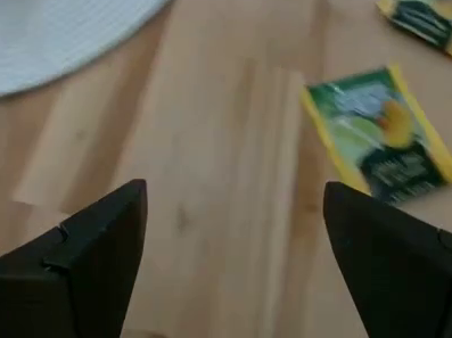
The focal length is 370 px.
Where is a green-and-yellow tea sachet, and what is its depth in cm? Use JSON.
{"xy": [387, 150], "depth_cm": 19.9}
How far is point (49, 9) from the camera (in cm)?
22.3
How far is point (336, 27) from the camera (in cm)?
23.8
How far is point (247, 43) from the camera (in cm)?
22.6
